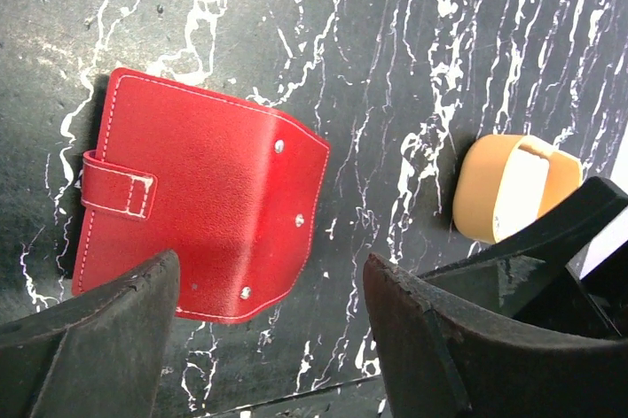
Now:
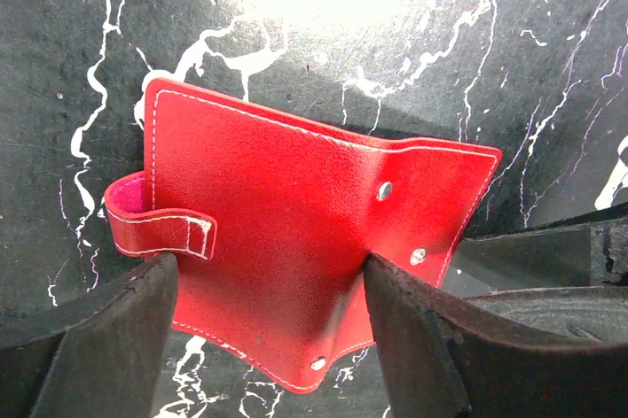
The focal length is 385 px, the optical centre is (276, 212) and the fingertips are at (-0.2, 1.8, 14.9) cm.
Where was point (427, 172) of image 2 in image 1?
[300, 147]
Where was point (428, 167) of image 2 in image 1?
[301, 144]
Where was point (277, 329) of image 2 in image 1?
[208, 273]
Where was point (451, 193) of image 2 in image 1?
[312, 170]
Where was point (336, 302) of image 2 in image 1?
[255, 243]
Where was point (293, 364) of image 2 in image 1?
[224, 297]
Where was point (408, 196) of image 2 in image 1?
[291, 161]
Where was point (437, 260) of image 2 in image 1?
[308, 227]
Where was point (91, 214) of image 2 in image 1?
[70, 185]
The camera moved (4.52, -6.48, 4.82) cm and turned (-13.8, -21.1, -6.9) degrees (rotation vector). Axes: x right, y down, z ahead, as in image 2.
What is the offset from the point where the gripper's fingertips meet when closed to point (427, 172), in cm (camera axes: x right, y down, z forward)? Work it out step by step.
Same point in image 1: (300, 147)
Lens distortion: small
Corrected for the turn = (300, 147) rotated by (13.8, 21.1, 6.9) degrees = (477, 45)
Parallax in y = 45 - 172 = -127 px
Pixels from centre = 45 - 212 = -167 px
Depth = (focal length · move down - pixels from centre · move ahead) / parallax = (385 · (-6.48) - (-167) · 4.82) / (-127) = (-2494.8 - (-804.94)) / (-127) = -1689.86 / (-127) = 13.3 cm
Right of the camera = (x - centre x) · depth / focal length = (427 - 276) · 13.3 / 385 = 5.2 cm
Down from the camera = (y - centre y) · depth / focal length = (172 - 212) · 13.3 / 385 = -1.4 cm
Offset = (right, down, depth) - fingertips = (5.2, -1.4, 13.3) - (-0.2, 1.8, 14.9) = (5.4, -3.2, -1.6) cm
Between the fingers? no
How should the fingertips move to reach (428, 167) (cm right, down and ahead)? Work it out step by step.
Same point in image 1: (301, 144)
Lens distortion: small
Corrected for the turn = (301, 144) rotated by (13.8, 21.1, 6.9) degrees = (480, 42)
Parallax in y = 42 - 167 = -125 px
Pixels from centre = 42 - 212 = -170 px
Depth = (focal length · move down - pixels from centre · move ahead) / parallax = (385 · (-6.48) - (-170) · 4.82) / (-125) = (-2494.8 - (-819.4)) / (-125) = -1675.4 / (-125) = 13.4 cm
Right of the camera = (x - centre x) · depth / focal length = (428 - 276) · 13.4 / 385 = 5.3 cm
Down from the camera = (y - centre y) · depth / focal length = (167 - 212) · 13.4 / 385 = -1.6 cm
Offset = (right, down, depth) - fingertips = (5.3, -1.6, 13.4) - (-0.2, 1.8, 14.9) = (5.5, -3.4, -1.5) cm
Between the fingers? no
